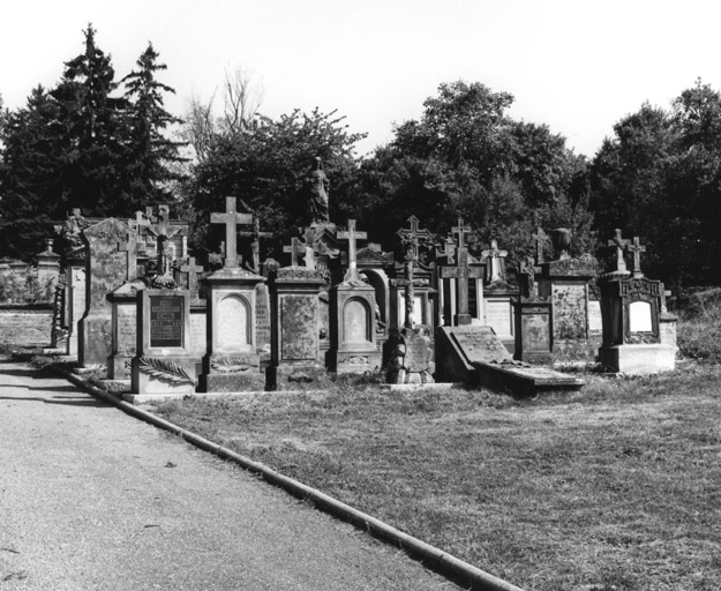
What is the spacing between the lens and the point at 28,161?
2014 inches

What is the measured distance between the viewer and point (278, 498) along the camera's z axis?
7.39 m

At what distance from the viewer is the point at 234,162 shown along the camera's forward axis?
48469 mm

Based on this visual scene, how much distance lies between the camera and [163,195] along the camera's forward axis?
165ft

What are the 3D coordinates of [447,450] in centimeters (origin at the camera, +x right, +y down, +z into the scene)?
(86, 154, 908)

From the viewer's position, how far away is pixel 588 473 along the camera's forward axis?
769cm

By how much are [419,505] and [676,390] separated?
28.2 ft

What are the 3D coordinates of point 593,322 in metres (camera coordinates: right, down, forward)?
(7.07, 0.82, 27.69)

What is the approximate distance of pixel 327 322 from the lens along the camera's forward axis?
79.4ft

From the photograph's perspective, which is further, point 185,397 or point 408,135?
point 408,135

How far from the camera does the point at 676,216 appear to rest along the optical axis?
131 feet

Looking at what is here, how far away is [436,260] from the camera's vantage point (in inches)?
1071

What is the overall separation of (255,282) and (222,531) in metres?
9.89

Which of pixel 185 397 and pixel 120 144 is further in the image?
pixel 120 144

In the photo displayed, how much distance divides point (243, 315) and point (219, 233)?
30.0 metres

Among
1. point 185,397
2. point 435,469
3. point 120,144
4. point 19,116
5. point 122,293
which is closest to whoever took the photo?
point 435,469

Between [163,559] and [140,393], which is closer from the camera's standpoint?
[163,559]

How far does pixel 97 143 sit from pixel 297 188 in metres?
11.6

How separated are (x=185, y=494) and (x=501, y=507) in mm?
2631

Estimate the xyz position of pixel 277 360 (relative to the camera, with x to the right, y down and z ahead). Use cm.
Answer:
(-148, 116, 1625)

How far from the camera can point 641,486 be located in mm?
7141

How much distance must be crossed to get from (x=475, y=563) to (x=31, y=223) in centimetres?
4868

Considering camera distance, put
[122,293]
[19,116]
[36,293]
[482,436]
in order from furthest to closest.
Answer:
[19,116]
[36,293]
[122,293]
[482,436]
